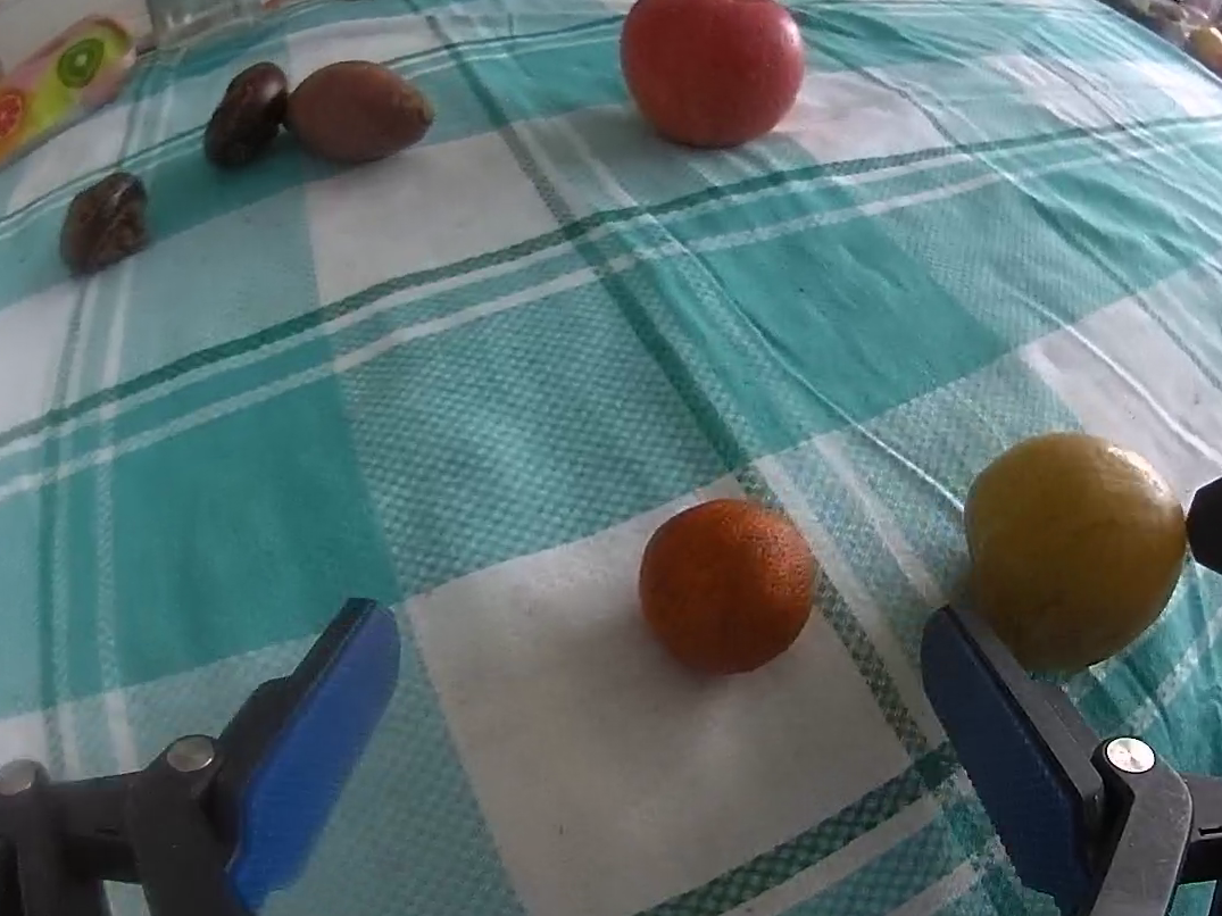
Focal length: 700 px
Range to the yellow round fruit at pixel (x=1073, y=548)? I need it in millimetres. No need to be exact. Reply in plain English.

The camera is 111 mm from the yellow round fruit at pixel (x=1073, y=548).

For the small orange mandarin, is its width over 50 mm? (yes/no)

no

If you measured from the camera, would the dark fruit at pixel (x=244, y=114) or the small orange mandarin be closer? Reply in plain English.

The small orange mandarin is closer.

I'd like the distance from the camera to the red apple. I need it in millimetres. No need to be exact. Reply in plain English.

About 218 mm from the camera.

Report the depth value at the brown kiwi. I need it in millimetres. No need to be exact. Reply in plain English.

I'd estimate 220 mm.

